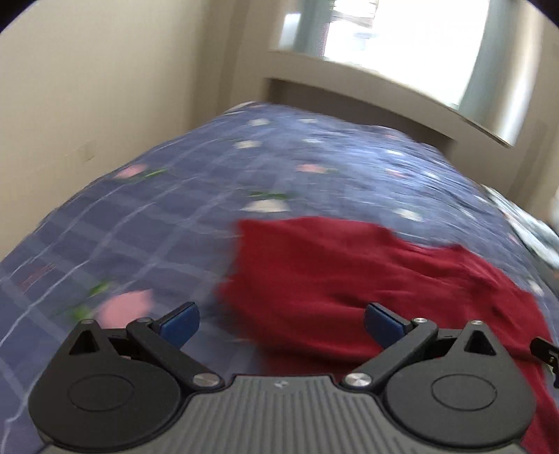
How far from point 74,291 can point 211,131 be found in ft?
1.747

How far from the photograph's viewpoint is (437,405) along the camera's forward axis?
44mm

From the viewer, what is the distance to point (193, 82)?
1.536 metres

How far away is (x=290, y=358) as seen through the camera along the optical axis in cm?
18.8

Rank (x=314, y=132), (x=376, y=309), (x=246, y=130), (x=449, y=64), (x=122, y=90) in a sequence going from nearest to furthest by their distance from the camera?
(x=376, y=309) < (x=246, y=130) < (x=314, y=132) < (x=122, y=90) < (x=449, y=64)

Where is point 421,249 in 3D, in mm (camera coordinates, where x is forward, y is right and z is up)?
(367, 217, -12)

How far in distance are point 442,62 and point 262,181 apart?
2.246 metres

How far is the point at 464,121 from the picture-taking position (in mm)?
1326

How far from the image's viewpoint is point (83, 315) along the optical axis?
0.560 ft

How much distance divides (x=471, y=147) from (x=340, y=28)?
143.4 cm

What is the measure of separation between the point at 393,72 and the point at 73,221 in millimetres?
2339

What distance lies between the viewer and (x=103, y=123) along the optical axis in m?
0.942

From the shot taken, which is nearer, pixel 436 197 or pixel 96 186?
pixel 96 186

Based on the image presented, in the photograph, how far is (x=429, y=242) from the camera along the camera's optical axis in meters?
0.393

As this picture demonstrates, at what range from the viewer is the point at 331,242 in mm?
301

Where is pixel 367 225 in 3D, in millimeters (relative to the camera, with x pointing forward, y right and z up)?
(356, 121, 23)

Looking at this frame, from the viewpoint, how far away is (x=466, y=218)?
51.9 cm

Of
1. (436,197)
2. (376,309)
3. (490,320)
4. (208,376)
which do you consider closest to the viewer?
(208,376)

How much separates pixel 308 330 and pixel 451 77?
2.437 metres

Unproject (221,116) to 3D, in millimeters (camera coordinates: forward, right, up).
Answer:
(785, -207, 421)

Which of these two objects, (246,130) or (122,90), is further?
(122,90)

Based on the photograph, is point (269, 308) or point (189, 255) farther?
point (189, 255)

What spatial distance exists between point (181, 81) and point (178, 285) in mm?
1744
